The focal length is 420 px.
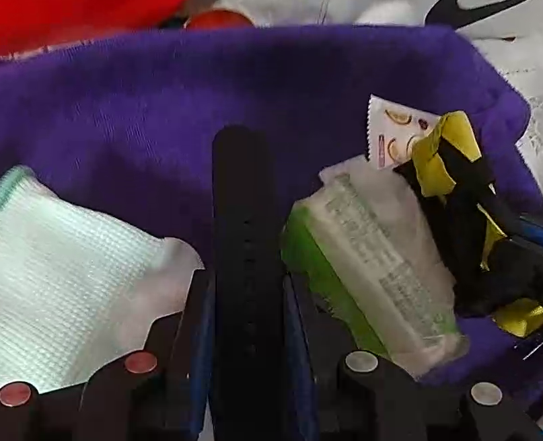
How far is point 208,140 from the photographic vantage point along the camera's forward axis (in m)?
0.188

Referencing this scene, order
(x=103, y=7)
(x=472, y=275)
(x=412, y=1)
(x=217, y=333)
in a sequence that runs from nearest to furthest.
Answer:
(x=217, y=333)
(x=472, y=275)
(x=103, y=7)
(x=412, y=1)

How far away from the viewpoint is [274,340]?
116 mm

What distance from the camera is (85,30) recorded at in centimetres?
18.1

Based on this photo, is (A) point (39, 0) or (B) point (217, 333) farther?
(A) point (39, 0)

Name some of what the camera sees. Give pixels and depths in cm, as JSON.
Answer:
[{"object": "black strap", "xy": [245, 223], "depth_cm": 12.8}]

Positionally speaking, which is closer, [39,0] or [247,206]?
[247,206]

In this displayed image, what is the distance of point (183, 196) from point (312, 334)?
0.104m

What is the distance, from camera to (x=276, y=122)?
0.651 ft

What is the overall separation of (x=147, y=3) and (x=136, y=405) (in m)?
0.186

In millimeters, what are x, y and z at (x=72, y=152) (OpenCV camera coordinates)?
(-90, -29, 170)

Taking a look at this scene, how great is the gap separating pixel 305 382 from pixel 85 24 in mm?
191

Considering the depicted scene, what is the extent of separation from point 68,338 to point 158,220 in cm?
8.3

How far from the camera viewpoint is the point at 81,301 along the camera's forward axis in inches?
4.08

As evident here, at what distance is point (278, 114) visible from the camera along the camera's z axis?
200 millimetres

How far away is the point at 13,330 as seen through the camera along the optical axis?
91mm

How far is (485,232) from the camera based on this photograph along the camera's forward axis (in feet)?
0.449

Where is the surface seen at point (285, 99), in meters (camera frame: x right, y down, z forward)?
(0.007, -0.060, 0.201)
